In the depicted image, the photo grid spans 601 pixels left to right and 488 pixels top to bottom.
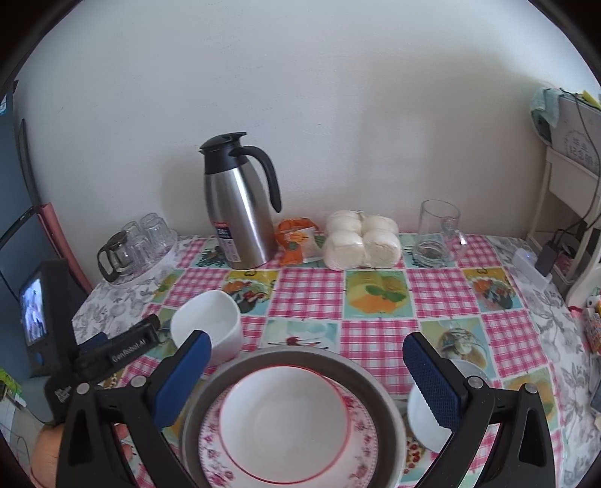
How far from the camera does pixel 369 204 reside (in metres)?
0.529

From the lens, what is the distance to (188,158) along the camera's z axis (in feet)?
1.686

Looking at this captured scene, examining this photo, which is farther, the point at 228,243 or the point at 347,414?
the point at 228,243

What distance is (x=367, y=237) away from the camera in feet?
1.323

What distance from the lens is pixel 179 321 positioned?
32.0 centimetres

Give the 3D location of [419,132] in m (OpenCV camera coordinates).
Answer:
(0.251, -0.290, 0.400)

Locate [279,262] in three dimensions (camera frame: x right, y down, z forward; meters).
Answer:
(-0.054, -0.004, 0.488)

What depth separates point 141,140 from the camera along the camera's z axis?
48.5 cm

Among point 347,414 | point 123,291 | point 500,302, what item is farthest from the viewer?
point 123,291

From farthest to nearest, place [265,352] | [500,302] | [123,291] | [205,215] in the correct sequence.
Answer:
1. [205,215]
2. [123,291]
3. [500,302]
4. [265,352]

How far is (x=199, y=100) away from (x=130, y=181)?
0.385 meters

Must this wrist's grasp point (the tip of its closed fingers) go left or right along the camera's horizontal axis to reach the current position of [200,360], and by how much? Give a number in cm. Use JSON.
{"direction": "left", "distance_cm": 5.0}

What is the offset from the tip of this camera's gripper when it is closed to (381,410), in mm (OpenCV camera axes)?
(75, 109, 58)

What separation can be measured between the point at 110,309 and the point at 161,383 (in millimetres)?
581

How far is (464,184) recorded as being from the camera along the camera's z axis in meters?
0.443

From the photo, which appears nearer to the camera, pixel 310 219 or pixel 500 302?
pixel 500 302

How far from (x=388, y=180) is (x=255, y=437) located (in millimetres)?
537

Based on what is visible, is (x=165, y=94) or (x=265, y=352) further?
(x=165, y=94)

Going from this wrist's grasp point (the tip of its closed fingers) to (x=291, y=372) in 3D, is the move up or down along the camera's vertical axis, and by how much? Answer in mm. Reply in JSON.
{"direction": "down", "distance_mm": 65}

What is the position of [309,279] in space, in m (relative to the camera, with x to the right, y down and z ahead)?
(0.008, 0.028, 0.432)

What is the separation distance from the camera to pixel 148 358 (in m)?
0.321

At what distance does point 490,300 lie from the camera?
0.317 metres

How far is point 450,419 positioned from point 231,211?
42.8 cm

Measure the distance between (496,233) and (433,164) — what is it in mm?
297

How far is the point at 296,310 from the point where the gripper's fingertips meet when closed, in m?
0.254

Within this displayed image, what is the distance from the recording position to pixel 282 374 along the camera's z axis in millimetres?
202

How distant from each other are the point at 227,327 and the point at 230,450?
0.240m
